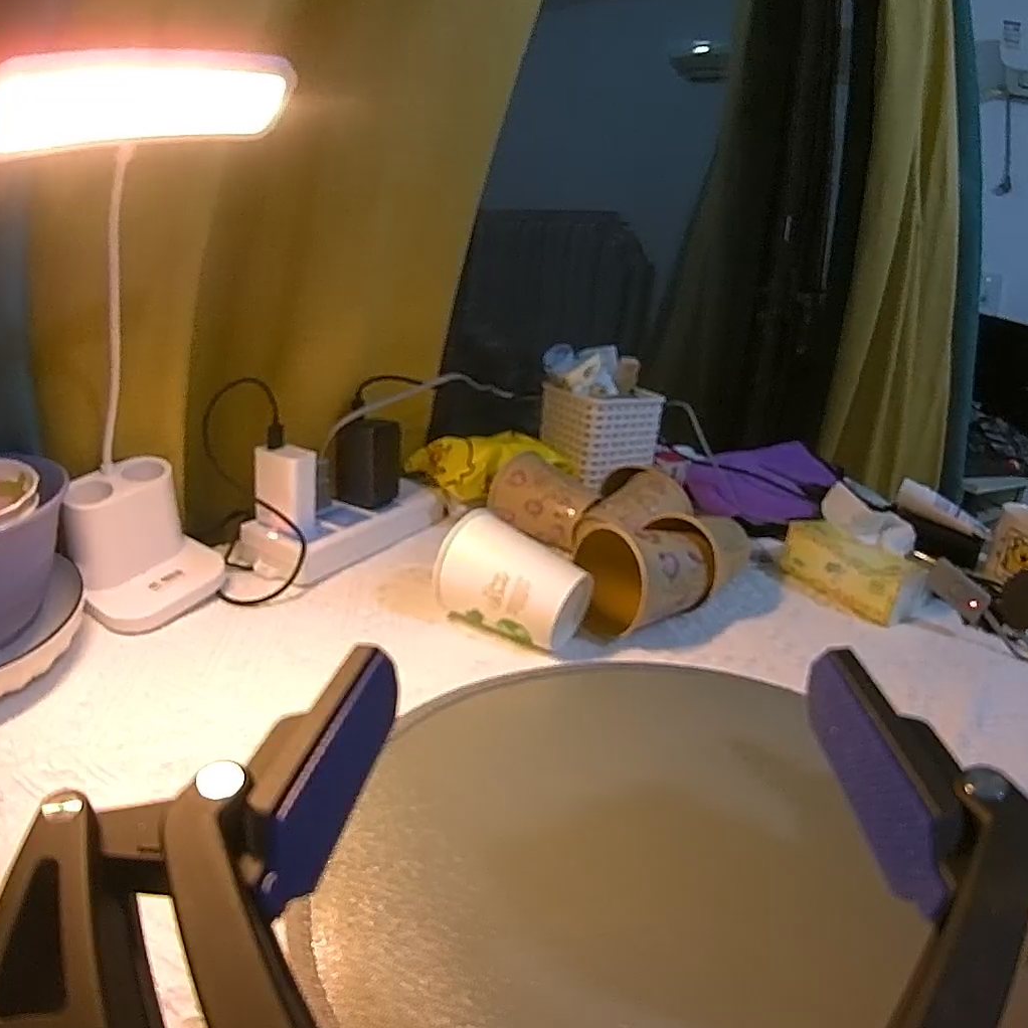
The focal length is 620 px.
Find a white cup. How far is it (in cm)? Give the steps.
Location: (513, 581)
Edge pixels: (440, 548), (583, 620)
Apparent size = sqrt((583 - 440)**2 + (620 - 548)**2) = 160 px
Actual size ~ 9.5 cm
Distance from the camera = focal length * actual size / apparent size = 620 * 9.5 / 160 = 36.8 cm
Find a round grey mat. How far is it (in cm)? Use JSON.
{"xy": [620, 849], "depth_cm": 22.0}
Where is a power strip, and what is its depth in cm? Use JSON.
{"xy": [344, 528], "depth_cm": 42.0}
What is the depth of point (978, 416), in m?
1.514
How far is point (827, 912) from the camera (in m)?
0.191
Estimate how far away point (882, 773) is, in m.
0.082
